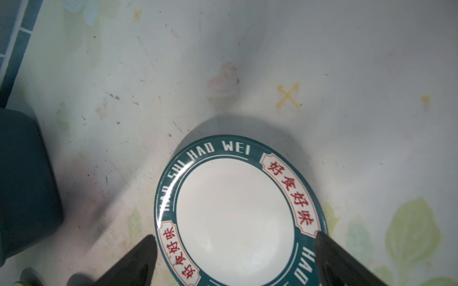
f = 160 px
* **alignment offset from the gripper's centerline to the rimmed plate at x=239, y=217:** right by 0.8 centimeters, down by 5.2 centimeters
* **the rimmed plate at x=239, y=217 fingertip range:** 8.1 centimeters
